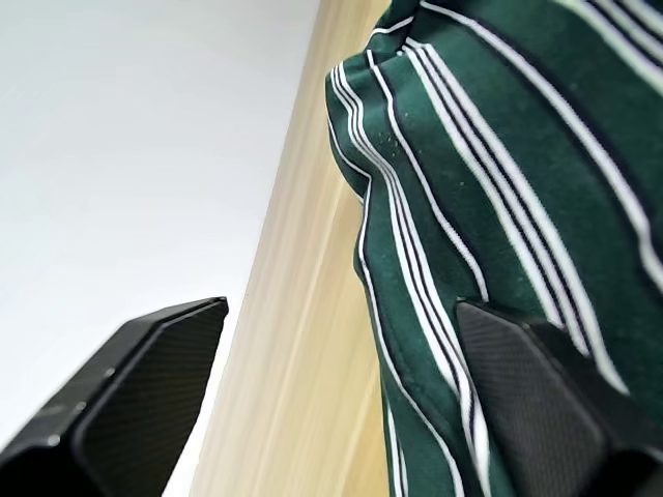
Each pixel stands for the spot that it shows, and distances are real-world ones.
| the spot at (48, 176) distance from the spot at (526, 324) | 57 cm. |
| measured depth of the spot at (38, 49) | 39 cm. |
| the spot at (48, 176) camera depth | 42 cm. |
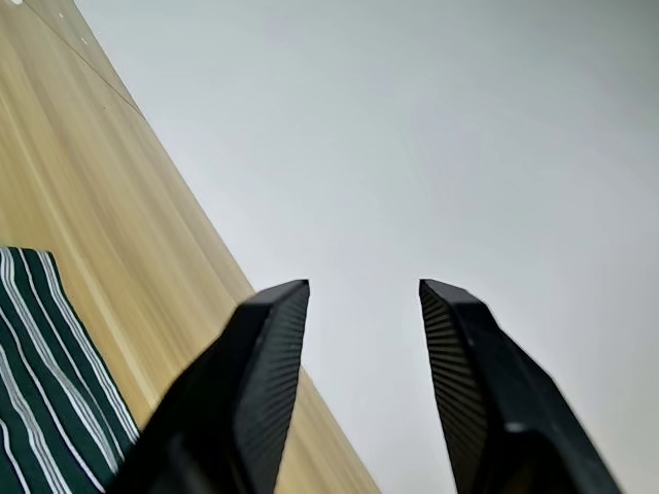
| the spot at (301, 284) distance from the spot at (116, 478) | 6 cm. |
| measured depth of the spot at (304, 294) | 10 cm. |
| the spot at (39, 458) camera depth | 18 cm. |
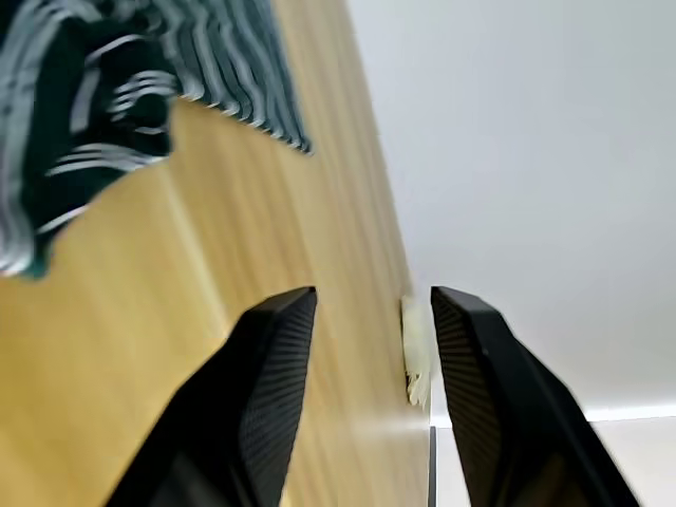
| the spot at (274, 479) distance from the spot at (457, 420) | 4 cm. |
| measured depth of the spot at (293, 139) | 31 cm. |
| the spot at (426, 186) camera depth | 69 cm. |
